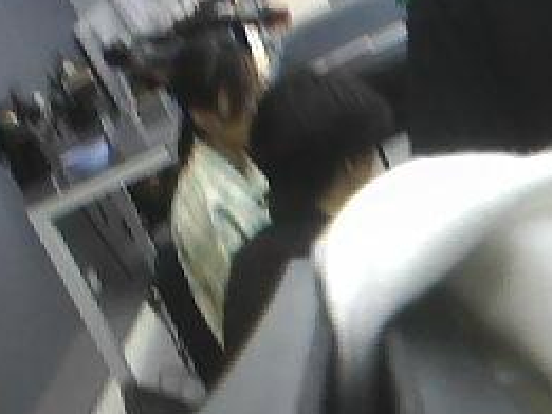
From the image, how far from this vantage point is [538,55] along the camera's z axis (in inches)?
34.05

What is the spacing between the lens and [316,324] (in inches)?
3.98

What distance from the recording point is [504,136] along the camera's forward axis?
35.57 inches

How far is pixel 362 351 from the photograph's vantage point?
4.15 inches

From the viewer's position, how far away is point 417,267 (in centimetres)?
10.9

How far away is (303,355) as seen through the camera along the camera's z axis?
9.5 cm
